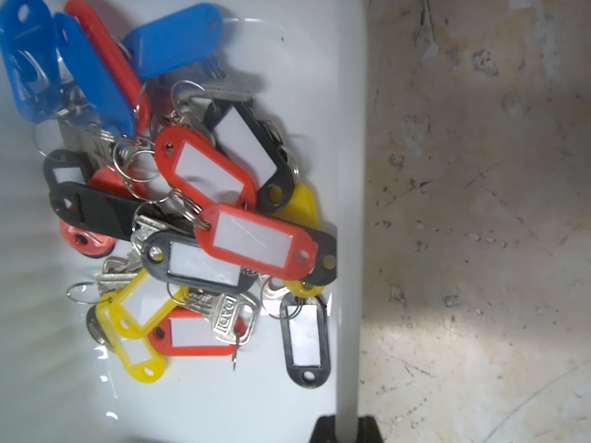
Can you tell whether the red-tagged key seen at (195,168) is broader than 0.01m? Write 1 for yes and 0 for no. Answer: 1
